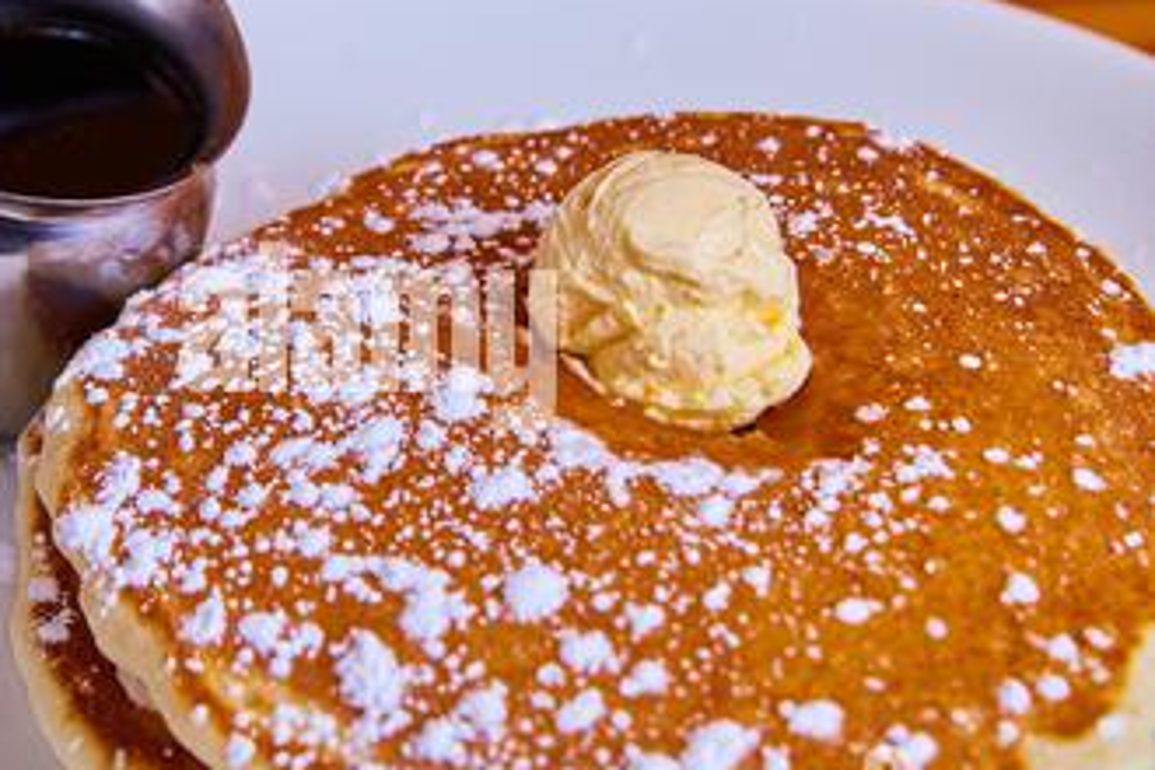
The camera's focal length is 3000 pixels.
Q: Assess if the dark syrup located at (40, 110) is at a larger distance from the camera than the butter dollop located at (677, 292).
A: Yes.
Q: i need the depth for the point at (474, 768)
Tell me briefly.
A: Somewhere near 35.8 cm.
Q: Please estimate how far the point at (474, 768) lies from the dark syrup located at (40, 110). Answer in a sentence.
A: The distance is about 13.4 cm.
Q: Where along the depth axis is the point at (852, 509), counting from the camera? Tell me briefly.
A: Looks like 37.5 cm.
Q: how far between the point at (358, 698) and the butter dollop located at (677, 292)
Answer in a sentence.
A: I get 6.7 cm.
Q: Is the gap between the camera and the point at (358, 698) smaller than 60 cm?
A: Yes.
